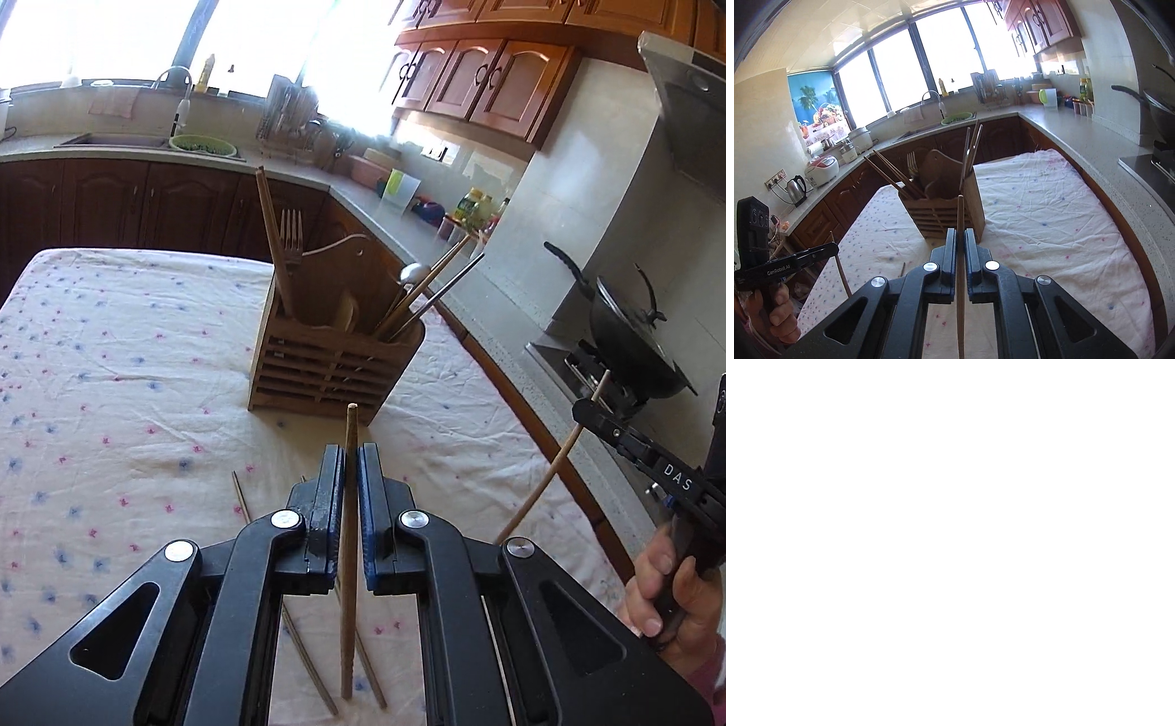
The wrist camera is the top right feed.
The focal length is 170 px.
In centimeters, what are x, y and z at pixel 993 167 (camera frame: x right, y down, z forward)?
(12.3, -7.8, 58.9)

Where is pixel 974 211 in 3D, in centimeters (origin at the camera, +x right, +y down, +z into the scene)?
(3.0, 4.1, 31.6)

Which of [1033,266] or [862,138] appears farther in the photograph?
[862,138]

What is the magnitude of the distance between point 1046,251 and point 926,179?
0.939ft

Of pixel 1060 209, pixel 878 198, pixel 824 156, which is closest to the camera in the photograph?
pixel 1060 209

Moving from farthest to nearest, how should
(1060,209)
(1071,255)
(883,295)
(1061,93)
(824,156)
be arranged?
(824,156), (1061,93), (1060,209), (1071,255), (883,295)

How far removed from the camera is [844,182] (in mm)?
1179

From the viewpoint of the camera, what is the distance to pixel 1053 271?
0.228 metres

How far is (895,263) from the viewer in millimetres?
345

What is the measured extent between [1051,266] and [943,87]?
1.877 m

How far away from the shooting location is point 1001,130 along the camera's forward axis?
4.175 feet

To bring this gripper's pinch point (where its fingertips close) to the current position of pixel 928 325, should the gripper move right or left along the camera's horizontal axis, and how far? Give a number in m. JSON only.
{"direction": "left", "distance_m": 0.049}

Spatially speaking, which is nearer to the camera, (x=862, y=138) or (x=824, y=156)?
(x=824, y=156)

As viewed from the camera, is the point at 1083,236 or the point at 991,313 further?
the point at 1083,236

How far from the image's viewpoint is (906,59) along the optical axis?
1596mm

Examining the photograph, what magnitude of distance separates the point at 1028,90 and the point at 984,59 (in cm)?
65.9

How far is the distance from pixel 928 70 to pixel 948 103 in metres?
0.544

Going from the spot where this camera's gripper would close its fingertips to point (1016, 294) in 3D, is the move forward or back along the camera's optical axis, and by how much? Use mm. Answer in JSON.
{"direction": "back", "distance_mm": 73}

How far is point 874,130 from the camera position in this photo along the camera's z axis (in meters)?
1.969

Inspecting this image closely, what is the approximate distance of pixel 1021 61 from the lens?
4.425 feet

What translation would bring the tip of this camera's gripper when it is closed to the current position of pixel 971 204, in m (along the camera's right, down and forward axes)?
(0.024, -0.008, 0.178)

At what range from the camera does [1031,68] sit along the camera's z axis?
1.455m

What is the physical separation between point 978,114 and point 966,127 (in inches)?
12.16

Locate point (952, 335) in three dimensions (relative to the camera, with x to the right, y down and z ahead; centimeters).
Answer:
(-0.9, 22.0, 18.8)

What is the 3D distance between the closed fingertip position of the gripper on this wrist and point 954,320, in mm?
187

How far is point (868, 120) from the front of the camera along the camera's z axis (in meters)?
2.062

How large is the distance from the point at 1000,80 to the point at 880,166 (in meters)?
1.527
